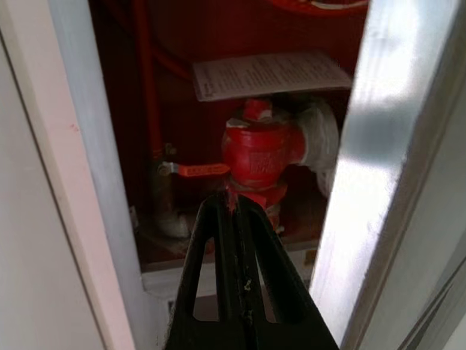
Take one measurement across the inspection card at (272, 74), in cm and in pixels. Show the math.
Real span ≈ 20.2 cm
Endpoints: (192, 82), (340, 68)
Apparent span = √((340 - 192)² + (82 - 68)²) = 149 px
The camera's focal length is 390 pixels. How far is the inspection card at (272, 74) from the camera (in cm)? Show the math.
Depth = focal length × real span / apparent span = 390 × 20.2 / 149 = 52.9 cm
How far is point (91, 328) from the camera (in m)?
1.029
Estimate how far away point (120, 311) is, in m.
0.964
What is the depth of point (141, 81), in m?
0.536
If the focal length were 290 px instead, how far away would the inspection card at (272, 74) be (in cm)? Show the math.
Depth = focal length × real span / apparent span = 290 × 20.2 / 149 = 39.3 cm
